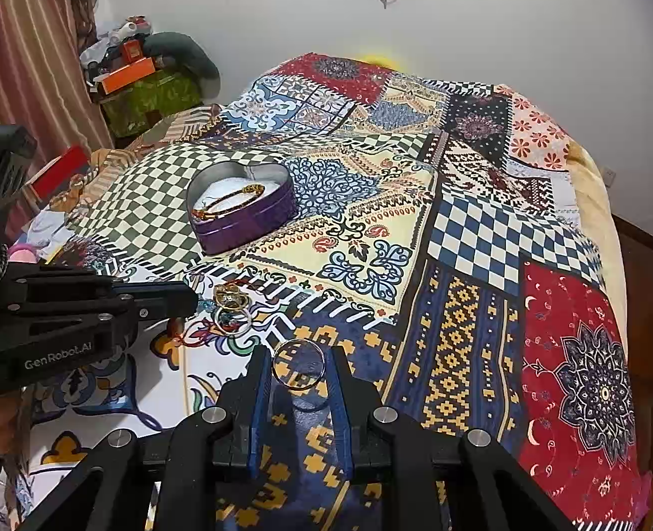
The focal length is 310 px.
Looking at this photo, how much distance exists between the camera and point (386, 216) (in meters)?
0.23

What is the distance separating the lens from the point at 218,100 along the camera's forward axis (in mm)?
1599

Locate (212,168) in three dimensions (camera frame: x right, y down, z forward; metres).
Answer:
(-0.114, -0.101, 0.290)

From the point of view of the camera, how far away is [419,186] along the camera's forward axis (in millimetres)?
254

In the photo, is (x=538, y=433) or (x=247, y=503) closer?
(x=247, y=503)

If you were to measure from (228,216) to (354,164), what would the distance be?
16.4 centimetres

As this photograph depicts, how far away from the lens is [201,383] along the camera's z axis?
0.450 ft

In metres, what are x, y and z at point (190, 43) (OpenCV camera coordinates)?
(-0.666, -1.181, 1.198)

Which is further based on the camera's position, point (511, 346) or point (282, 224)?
point (282, 224)

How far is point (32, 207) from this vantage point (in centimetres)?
107.5

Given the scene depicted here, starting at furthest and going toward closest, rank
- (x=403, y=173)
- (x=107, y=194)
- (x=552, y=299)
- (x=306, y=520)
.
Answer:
(x=107, y=194)
(x=403, y=173)
(x=552, y=299)
(x=306, y=520)

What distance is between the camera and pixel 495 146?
485mm

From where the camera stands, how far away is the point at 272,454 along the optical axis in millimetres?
112

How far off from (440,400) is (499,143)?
0.53 m

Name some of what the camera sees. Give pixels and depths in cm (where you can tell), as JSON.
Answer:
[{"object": "bedspread", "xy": [478, 229], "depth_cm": 24.2}, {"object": "silver bangle", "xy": [300, 363]}, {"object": "purple heart-shaped tin", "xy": [253, 222], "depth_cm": 24.7}]

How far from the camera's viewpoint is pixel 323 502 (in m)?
0.09

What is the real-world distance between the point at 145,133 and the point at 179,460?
1310 millimetres

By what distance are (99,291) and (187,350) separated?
6.5 cm
